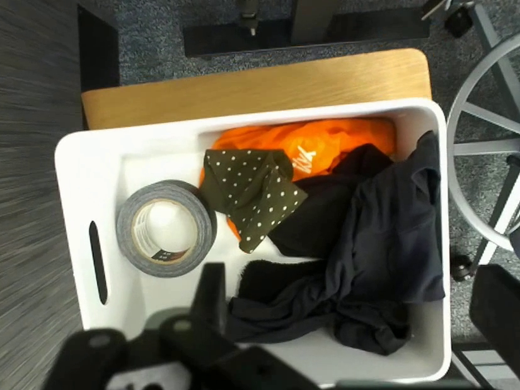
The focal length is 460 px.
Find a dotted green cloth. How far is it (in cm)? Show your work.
Pixel: (248, 188)
Opposite edges: (224, 149), (279, 223)
Size in the image = √((279 - 224)² + (223 - 149)²) = 92 px
Real size ≈ 11.4 cm
Depth = focal length · real size / size in the image = 460 · 11.4 / 92 = 57.0 cm
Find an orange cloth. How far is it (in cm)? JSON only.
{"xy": [325, 137], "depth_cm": 54.0}
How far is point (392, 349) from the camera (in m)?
0.53
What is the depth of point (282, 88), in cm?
59.6
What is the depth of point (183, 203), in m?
0.56
